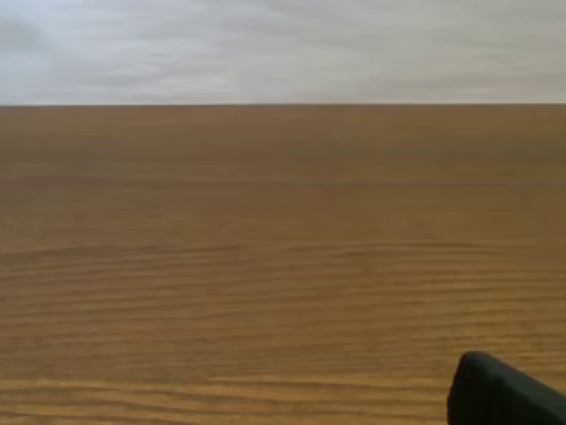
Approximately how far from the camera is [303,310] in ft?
1.204

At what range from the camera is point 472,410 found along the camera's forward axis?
96mm

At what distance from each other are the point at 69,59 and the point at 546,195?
0.473 m

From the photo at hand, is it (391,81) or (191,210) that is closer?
(191,210)

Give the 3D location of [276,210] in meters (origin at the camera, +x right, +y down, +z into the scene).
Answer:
(-0.008, -0.001, 0.464)

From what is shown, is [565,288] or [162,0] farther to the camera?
[162,0]

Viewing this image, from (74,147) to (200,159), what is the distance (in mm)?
124

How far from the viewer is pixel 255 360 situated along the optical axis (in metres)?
0.327

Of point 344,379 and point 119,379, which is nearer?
point 119,379

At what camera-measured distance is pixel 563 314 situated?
0.394 meters

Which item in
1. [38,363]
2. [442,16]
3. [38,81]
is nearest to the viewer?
[38,363]

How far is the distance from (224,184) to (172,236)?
88 mm

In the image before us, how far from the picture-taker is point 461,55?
25.63 inches

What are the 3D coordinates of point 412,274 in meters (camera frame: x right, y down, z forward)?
(0.086, 0.043, 0.412)

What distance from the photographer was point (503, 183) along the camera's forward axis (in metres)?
0.536

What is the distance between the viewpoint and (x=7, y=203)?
1.412ft

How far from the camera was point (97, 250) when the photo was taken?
15.56 inches

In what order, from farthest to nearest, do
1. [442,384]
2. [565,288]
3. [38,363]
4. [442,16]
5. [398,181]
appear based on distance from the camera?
1. [442,16]
2. [398,181]
3. [565,288]
4. [442,384]
5. [38,363]

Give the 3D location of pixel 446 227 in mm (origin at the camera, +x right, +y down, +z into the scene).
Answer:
(122, 12, 466)

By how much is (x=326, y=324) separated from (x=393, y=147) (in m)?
0.269

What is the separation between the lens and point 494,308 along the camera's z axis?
0.390 meters

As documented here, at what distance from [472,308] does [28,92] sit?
0.485 m

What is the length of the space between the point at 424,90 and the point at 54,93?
1.355ft
